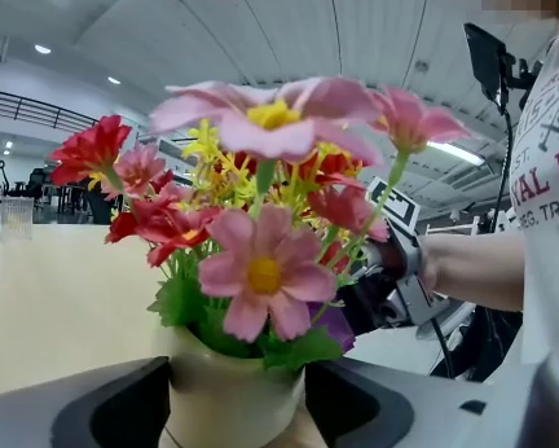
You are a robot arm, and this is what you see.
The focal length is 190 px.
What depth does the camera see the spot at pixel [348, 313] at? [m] 0.210 meters.
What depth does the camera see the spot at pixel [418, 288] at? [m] 0.194 meters.
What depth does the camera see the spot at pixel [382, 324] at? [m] 0.200 meters.
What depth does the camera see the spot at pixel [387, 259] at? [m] 0.197 meters.
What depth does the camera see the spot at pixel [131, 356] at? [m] 0.141 meters.
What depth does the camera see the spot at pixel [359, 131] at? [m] 3.548 meters.
